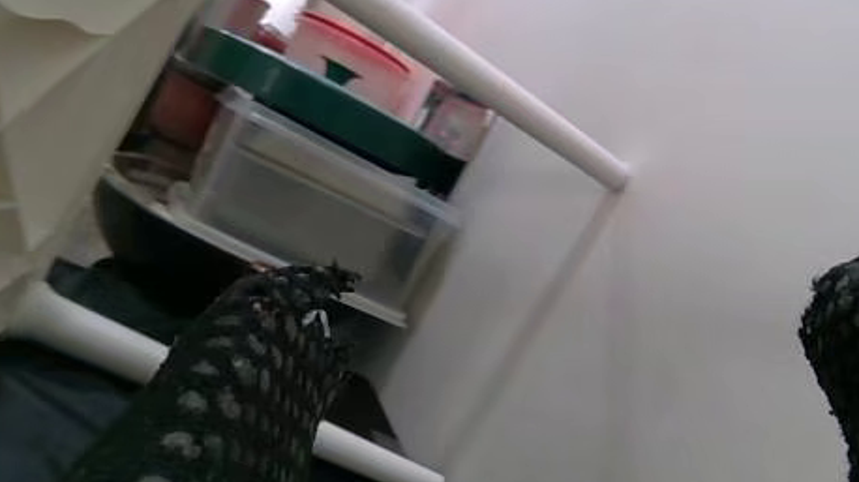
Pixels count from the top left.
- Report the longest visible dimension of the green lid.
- around 34.8 centimeters
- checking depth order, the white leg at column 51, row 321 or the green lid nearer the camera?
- the white leg
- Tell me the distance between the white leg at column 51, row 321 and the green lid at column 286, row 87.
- around 37.4 centimeters
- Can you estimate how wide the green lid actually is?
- around 5.5 centimeters
